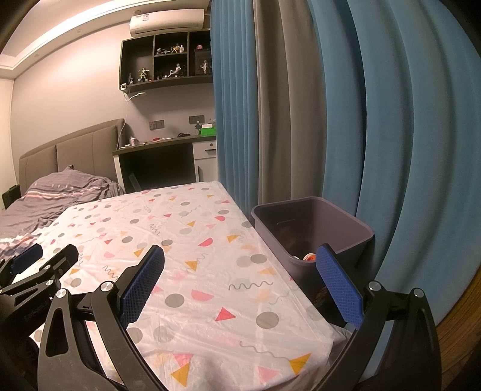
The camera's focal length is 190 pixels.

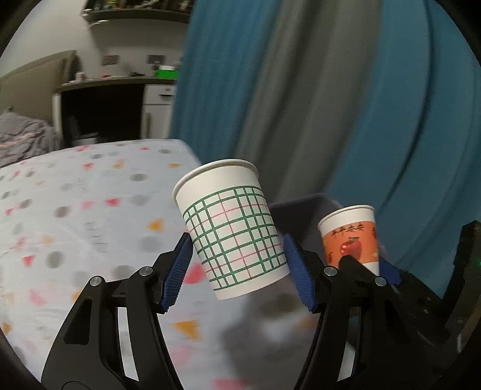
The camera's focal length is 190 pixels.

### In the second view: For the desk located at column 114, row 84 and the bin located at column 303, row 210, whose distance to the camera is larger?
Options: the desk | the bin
the desk

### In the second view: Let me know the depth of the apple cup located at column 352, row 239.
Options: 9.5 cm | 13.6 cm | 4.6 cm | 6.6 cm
13.6 cm

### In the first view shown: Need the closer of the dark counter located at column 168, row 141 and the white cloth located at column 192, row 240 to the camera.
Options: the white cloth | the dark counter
the white cloth

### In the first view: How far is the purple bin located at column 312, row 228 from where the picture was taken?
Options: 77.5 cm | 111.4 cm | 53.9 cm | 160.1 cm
53.9 cm

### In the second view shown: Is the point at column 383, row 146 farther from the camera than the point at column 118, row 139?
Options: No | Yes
No

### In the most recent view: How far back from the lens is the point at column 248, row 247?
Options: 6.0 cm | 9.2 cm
9.2 cm

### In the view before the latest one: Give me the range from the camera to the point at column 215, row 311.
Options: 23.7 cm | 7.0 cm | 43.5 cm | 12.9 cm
23.7 cm

